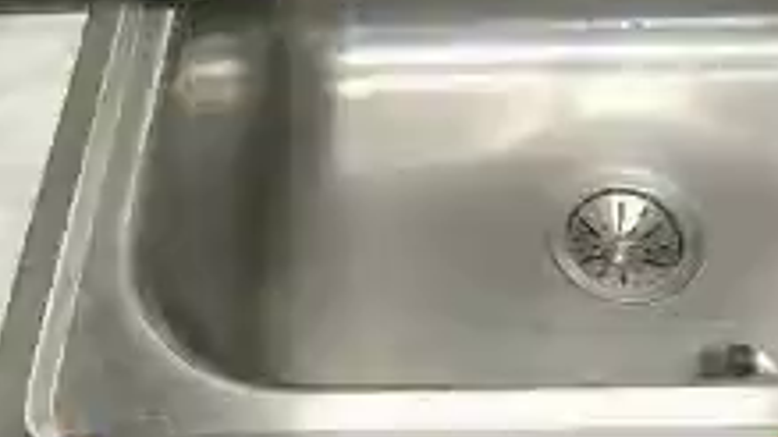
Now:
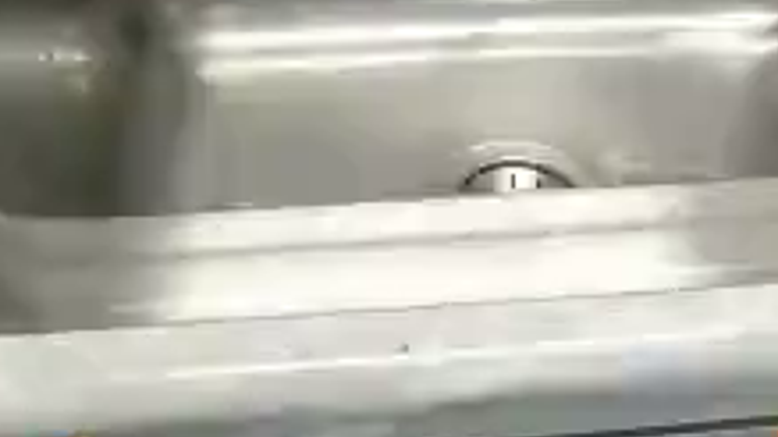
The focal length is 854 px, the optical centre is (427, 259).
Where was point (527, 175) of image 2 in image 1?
[634, 205]
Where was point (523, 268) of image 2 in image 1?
out of view
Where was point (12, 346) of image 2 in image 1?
out of view
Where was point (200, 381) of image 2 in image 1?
out of view
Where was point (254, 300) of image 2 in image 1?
out of view
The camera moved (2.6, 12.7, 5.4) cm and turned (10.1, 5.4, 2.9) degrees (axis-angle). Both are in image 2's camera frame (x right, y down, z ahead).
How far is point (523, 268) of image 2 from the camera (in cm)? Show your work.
Match in image 1: out of view, so can't triangulate
Estimated depth: about 25.2 cm
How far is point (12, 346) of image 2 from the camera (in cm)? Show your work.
Match in image 1: out of view, so can't triangulate
Estimated depth: about 23.4 cm
